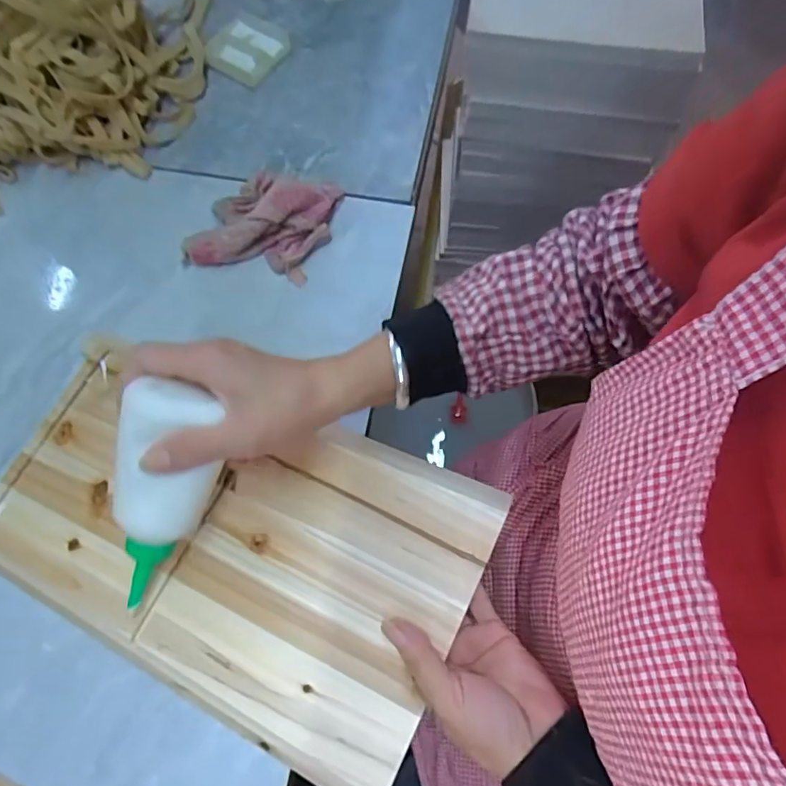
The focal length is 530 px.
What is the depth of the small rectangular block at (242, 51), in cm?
55.1
